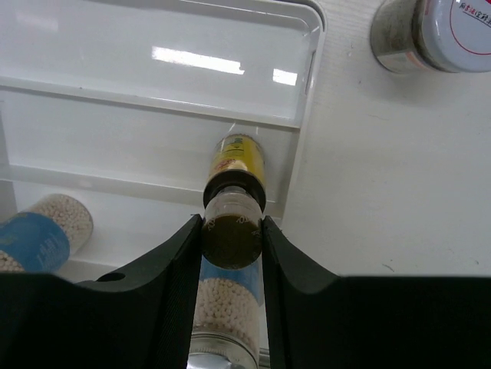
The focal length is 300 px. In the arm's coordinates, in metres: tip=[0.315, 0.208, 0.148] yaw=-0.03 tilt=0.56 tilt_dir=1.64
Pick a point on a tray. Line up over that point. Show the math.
Tray: pixel (116, 138)
Going straight down, the gripper lands at: (232, 222)
Error right in the picture ~ -0.120 m
Error up in the picture ~ 0.018 m
Picture right, in the arm's axes = (cos(yaw), sin(yaw)) = (cos(-0.03), sin(-0.03)) = (1.000, -0.030)
Picture up, in the arm's axes = (-sin(yaw), cos(yaw)) = (0.030, 1.000)
Move = error right * picture right + error up * picture up = -0.120 * (1.000, -0.030) + 0.018 * (0.030, 1.000) = (-0.119, 0.022) m
New position = tip + move = (0.315, 0.208) + (-0.119, 0.022) = (0.196, 0.230) m
Length of the move = sqrt((-0.119)**2 + 0.022**2) = 0.121 m
Lined up to begin with (within 0.02 m)? 0.121 >= 0.02, so no
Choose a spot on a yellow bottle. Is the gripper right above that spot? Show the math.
Yellow bottle: pixel (238, 163)
Going straight down, the gripper lands at: (232, 222)
Error right in the picture ~ -0.001 m
Error up in the picture ~ 0.019 m
Picture right, in the arm's axes = (cos(yaw), sin(yaw)) = (cos(-0.03), sin(-0.03)) = (1.000, -0.030)
Picture up, in the arm's axes = (-sin(yaw), cos(yaw)) = (0.030, 1.000)
Move = error right * picture right + error up * picture up = -0.001 * (1.000, -0.030) + 0.019 * (0.030, 1.000) = (0.000, 0.019) m
New position = tip + move = (0.315, 0.208) + (0.000, 0.019) = (0.315, 0.227) m
Length of the move = sqrt(0.000**2 + 0.019**2) = 0.019 m
Lined up (within 0.02 m)? 0.019 < 0.02, so yes
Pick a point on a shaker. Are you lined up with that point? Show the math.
Shaker: pixel (226, 308)
Going straight down, the gripper lands at: (232, 222)
Error right in the picture ~ -0.007 m
Error up in the picture ~ -0.068 m
Picture right, in the arm's axes = (cos(yaw), sin(yaw)) = (cos(-0.03), sin(-0.03)) = (1.000, -0.030)
Picture up, in the arm's axes = (-sin(yaw), cos(yaw)) = (0.030, 1.000)
Move = error right * picture right + error up * picture up = -0.007 * (1.000, -0.030) + (-0.068) * (0.030, 1.000) = (-0.009, -0.068) m
New position = tip + move = (0.315, 0.208) + (-0.009, -0.068) = (0.306, 0.140) m
Length of the move = sqrt((-0.009)**2 + (-0.068)**2) = 0.069 m
Lined up (within 0.02 m)? 0.069 >= 0.02, so no
